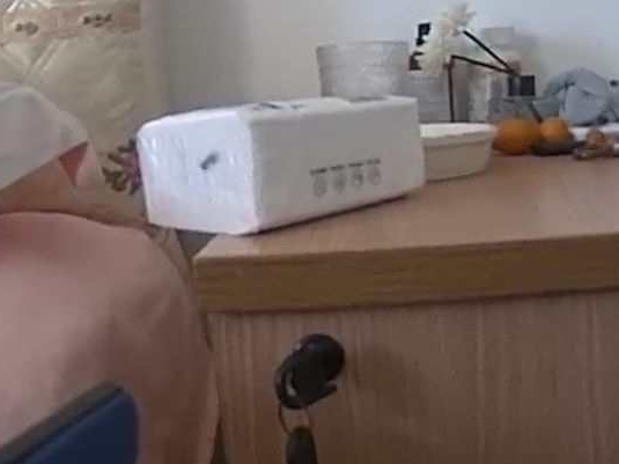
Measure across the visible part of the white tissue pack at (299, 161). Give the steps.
Physical size ≈ 15.6 cm
Edges: (142, 182), (421, 145)
Size in the image = √((421 - 142)² + (182 - 145)²) = 281 px
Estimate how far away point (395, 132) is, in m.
0.47
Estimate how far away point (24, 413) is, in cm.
33.7
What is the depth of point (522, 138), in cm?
68.1
